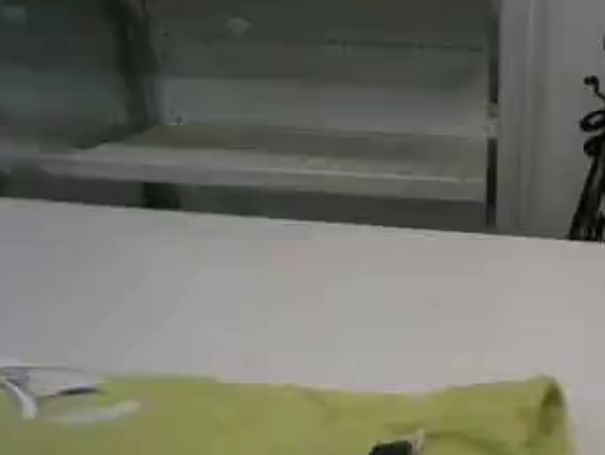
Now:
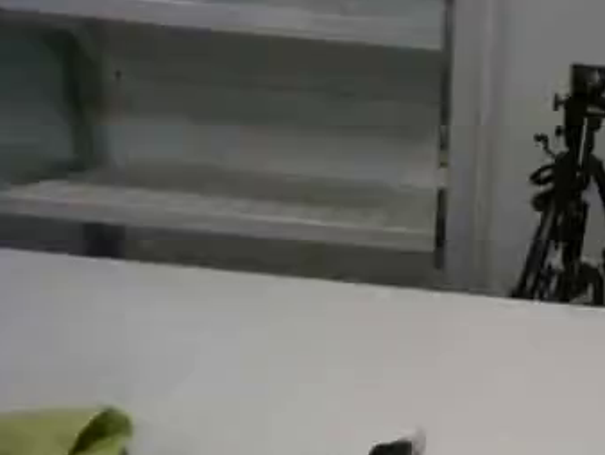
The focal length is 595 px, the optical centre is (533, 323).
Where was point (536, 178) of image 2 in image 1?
[586, 124]
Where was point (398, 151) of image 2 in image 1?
[444, 101]
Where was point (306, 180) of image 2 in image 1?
[354, 134]
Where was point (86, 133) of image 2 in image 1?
[140, 95]
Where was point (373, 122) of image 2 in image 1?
[418, 72]
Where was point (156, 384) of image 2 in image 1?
[227, 328]
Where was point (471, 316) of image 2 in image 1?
[532, 259]
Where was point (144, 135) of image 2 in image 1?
[194, 95]
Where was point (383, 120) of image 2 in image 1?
[429, 69]
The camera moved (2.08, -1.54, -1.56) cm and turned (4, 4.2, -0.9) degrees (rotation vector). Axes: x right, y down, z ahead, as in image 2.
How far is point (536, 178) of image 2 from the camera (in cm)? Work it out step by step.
Match in image 1: (586, 124)
Lens distortion: small
Without the rotation = (586, 124) rotated by (-4, -4.2, 0.9) degrees = (544, 170)
Disparity in x = 544 - 536 = 8 px, too small to triangulate
Estimated depth ≈ 138.3 cm
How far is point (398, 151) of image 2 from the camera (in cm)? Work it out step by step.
Match in image 1: (444, 101)
Lens distortion: small
Without the rotation = (444, 101) rotated by (-4, -4.2, 0.9) degrees = (405, 143)
Disparity in y = 143 - 151 = -8 px, too small to triangulate
Estimated depth ≈ 144.0 cm
